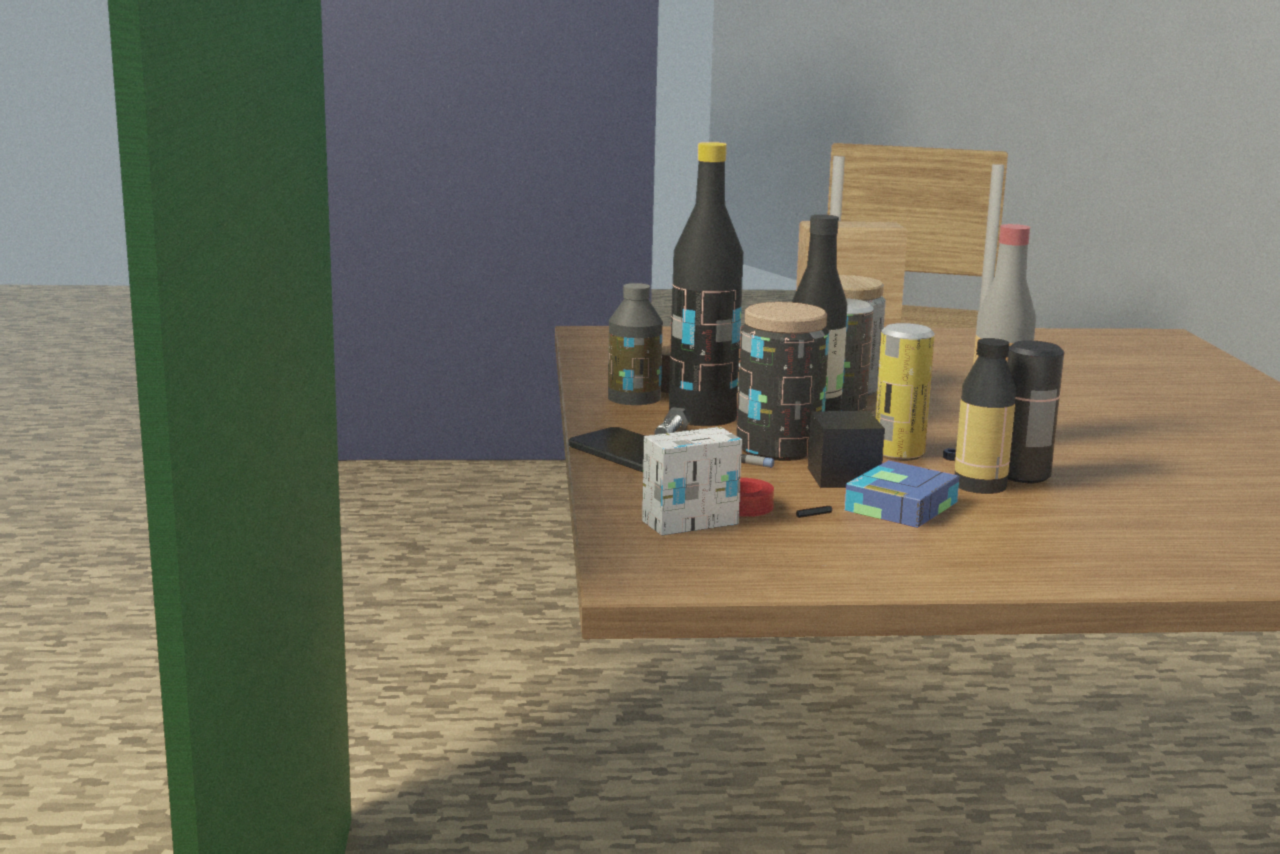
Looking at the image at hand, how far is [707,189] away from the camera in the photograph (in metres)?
1.600

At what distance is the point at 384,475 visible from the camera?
12.620ft

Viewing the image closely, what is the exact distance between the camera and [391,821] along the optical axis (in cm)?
230.3

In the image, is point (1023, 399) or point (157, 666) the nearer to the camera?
point (1023, 399)

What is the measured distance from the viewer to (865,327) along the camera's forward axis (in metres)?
1.681

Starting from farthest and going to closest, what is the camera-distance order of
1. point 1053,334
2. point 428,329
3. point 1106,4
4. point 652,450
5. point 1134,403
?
1. point 1106,4
2. point 428,329
3. point 1053,334
4. point 1134,403
5. point 652,450

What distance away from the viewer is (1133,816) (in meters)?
2.364

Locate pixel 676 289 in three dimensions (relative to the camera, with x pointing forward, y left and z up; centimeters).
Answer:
(162.9, -3.9, 14.8)

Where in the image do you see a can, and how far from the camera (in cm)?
(1034,408), 146.6 cm

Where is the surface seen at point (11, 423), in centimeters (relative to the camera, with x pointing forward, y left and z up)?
(419.8, 174.4, 1.0)

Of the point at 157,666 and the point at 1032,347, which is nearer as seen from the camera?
the point at 1032,347

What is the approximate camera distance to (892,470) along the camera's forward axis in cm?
143.5

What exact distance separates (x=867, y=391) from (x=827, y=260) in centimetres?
19.3

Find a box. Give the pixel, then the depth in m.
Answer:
(902, 493), 1.372 m

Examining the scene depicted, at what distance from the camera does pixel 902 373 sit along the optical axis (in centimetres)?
152.1

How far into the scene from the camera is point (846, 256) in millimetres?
2946

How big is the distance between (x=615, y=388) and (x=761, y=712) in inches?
43.83

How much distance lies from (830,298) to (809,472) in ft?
0.666

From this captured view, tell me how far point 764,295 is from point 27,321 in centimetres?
276.7
